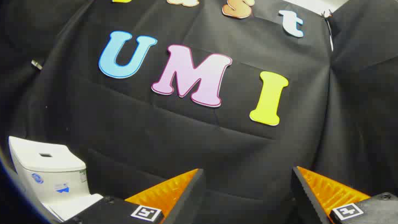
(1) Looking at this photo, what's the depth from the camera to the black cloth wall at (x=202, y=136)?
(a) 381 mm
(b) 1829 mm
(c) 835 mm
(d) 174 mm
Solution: c
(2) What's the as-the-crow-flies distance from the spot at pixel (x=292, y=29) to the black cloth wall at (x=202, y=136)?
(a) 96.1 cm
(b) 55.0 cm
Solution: a
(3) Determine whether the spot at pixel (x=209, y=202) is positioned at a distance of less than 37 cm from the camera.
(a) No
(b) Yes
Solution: a
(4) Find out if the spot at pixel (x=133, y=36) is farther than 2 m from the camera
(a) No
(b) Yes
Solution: a
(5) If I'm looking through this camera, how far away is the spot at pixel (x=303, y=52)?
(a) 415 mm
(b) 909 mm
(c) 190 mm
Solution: b
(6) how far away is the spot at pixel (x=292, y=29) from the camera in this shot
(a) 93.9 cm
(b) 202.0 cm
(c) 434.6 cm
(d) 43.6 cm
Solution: a
